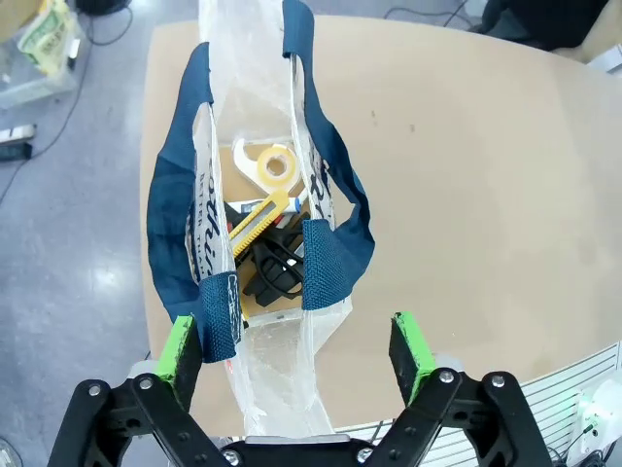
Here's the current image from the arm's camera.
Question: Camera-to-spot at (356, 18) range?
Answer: Somewhere near 47.4 cm.

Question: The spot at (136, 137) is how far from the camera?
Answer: That's 133.6 cm.

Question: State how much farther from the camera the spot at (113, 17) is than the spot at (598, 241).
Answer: Approximately 81.9 cm.

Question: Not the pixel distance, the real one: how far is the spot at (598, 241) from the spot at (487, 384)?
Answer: 67.2 cm or so.

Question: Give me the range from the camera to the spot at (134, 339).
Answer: The spot at (134, 339) sits about 130.1 cm away.

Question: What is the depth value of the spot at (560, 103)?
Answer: It's about 51.8 cm away.

